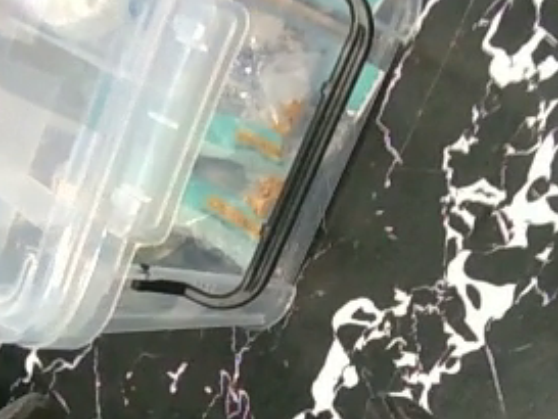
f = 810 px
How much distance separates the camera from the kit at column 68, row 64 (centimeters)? 23.3 centimeters, roughly.
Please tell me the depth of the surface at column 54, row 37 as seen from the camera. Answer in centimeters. It's about 23.7 centimeters away.
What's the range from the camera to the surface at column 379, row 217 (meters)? About 0.317 meters.
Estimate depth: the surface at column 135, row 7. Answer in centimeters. Somewhere near 22.2 centimeters.
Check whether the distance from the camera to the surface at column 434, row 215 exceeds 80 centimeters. No
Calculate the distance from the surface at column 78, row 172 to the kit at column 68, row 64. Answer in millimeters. That's roughly 32 millimeters.
